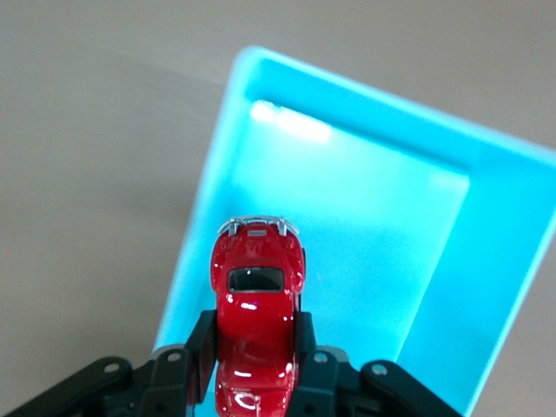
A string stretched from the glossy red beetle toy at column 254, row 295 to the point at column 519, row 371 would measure 38.1 cm.
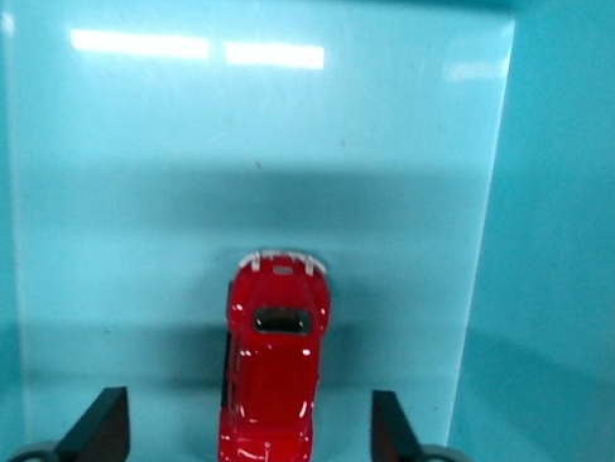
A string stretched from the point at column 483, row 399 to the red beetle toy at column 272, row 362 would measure 10.6 cm.
